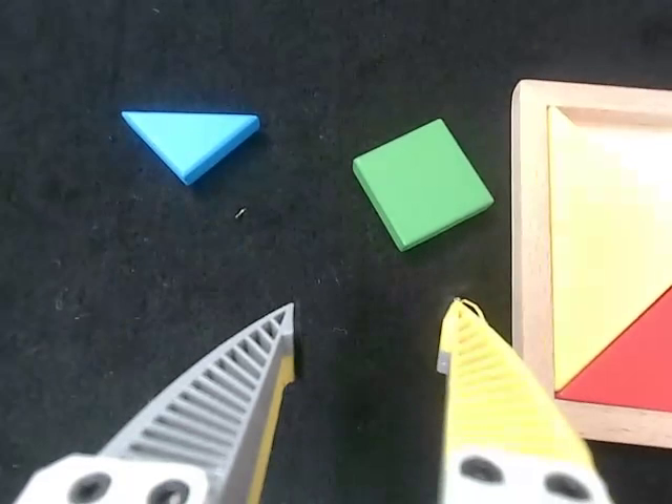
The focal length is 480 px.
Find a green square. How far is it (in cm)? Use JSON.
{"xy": [422, 181], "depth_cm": 15.9}
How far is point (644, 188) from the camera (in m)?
0.167
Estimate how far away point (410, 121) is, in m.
0.174
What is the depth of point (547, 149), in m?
0.167
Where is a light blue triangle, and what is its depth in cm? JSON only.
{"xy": [193, 140], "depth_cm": 16.4}
